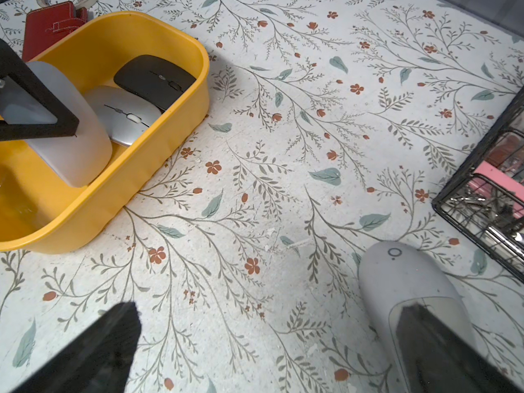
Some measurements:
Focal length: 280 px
In order to align with the white scroll-wheel mouse near (403, 279), should the arm translate left or right? right
how much do i slide the jaws over and up or down so they're lined up on the flowery table cover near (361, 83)
In millimeters, please. Roughly is fine. 112 to the right, 12 up
In the approach direction, what's the distance between the fingertips and the flowery table cover, in millimeters? Roughly is fine. 297
